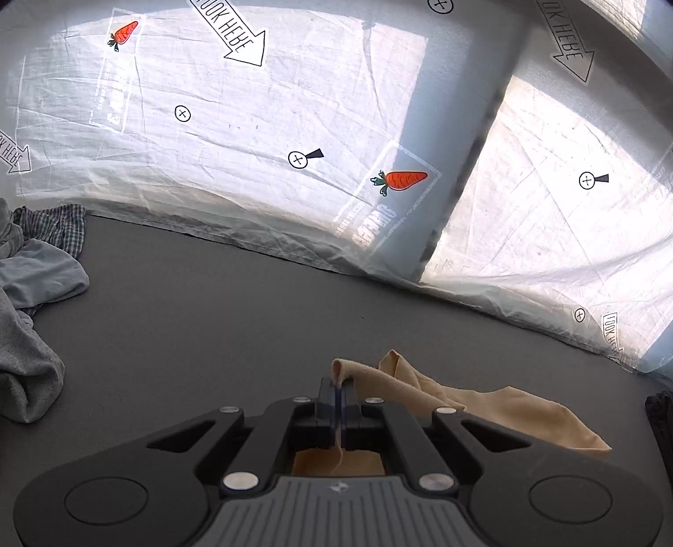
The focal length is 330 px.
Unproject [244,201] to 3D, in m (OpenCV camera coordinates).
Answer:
(-0.145, -0.116, 0.507)

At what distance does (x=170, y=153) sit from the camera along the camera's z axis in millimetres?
455

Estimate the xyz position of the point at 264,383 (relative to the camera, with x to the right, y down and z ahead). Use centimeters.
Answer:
(-7.8, 11.7, 33.6)

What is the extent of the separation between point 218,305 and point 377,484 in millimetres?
383

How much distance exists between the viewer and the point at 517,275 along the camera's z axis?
472mm

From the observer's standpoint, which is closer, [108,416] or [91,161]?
[108,416]

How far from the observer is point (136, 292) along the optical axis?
385 millimetres

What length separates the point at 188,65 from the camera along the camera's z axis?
0.354 meters

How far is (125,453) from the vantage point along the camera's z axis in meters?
0.058

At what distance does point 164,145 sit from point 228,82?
157mm

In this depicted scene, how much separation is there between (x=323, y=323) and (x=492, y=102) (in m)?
0.354

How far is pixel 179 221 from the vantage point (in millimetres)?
503

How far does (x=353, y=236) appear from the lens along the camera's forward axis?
0.518 metres

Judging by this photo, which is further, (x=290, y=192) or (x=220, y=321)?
(x=290, y=192)

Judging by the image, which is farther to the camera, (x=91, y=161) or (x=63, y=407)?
(x=91, y=161)

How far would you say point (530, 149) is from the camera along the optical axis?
13.85 inches

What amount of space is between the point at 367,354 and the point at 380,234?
7.31 inches
